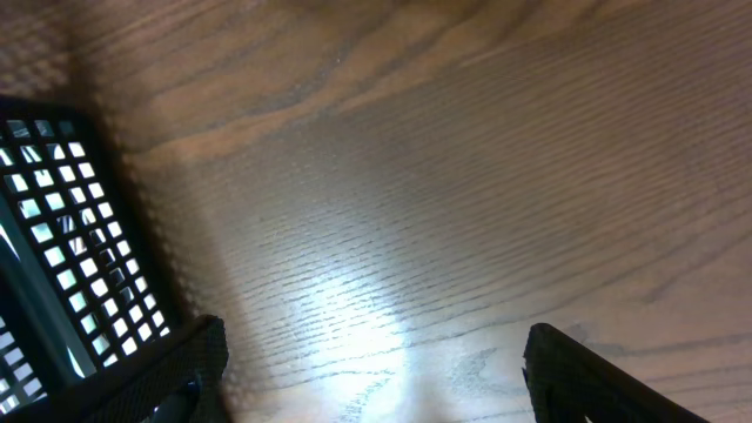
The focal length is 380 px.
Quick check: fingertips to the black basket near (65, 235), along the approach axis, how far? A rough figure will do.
93 mm
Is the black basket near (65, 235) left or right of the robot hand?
Left
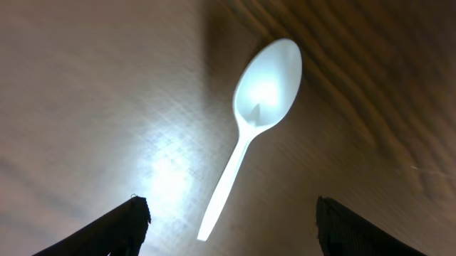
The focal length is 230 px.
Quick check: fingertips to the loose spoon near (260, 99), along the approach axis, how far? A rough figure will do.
78 mm
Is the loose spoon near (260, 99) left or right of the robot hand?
Right
